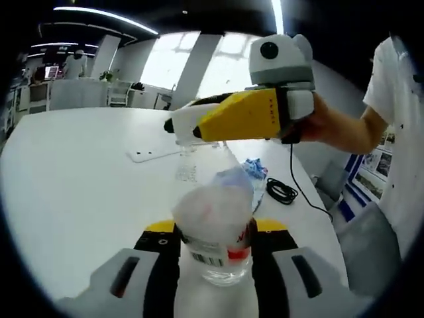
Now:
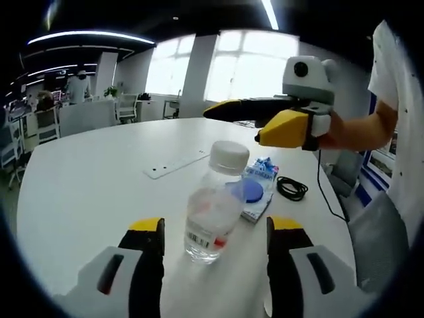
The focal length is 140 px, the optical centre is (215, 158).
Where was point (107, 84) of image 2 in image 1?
[104, 68]
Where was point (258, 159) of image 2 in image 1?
[248, 159]
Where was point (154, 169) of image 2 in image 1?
[138, 153]
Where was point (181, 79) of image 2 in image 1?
[178, 74]
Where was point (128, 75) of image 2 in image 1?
[126, 63]
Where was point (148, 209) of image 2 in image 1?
[126, 194]
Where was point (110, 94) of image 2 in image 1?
[105, 78]
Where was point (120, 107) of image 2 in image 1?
[112, 93]
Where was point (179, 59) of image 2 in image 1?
[179, 54]
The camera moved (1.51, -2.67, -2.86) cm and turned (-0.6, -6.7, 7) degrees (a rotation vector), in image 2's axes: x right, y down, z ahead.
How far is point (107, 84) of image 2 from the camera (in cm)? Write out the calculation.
In image 1: (104, 68)
Lens distortion: too large to triangulate
Depth by eye ≈ 358.5 cm
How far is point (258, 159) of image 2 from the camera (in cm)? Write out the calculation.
In image 1: (248, 159)
Lens distortion: small
With the camera's turn undone = (248, 159) rotated by (0.6, 6.7, -7) degrees = (266, 152)
Disparity in x = 266 − 258 = 8 px, too small to triangulate
Depth by eye ≈ 56.1 cm
